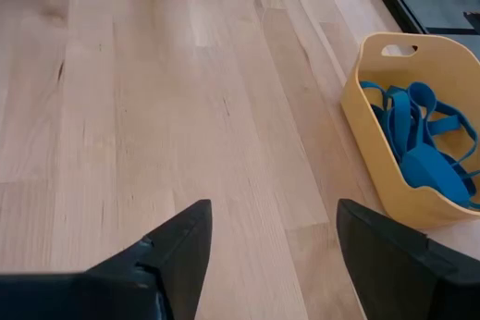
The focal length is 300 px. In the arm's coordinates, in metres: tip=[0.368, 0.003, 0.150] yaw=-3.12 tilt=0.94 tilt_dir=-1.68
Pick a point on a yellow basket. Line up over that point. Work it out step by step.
Yellow basket: pixel (443, 65)
Where the gripper would land: (224, 290)
Gap right in the picture ≈ 0.239 m
Gap up in the picture ≈ 0.241 m
Picture right, in the arm's axes = (cos(yaw), sin(yaw)) = (cos(-3.12), sin(-3.12)) = (-1.000, -0.022)
Picture up, in the arm's axes = (-sin(yaw), cos(yaw)) = (0.022, -1.000)
Move = gap right × picture right + gap up × picture up = 0.239 × (-1.000, -0.022) + 0.241 × (0.022, -1.000) = (-0.234, -0.246) m
Goal = tip + move = (0.368, 0.003) + (-0.234, -0.246) = (0.134, -0.243) m
Length of the move = √((-0.234)² + (-0.246)²) = 0.340 m
Already lined up (within 0.02 m)? 0.340 ≥ 0.02, so no
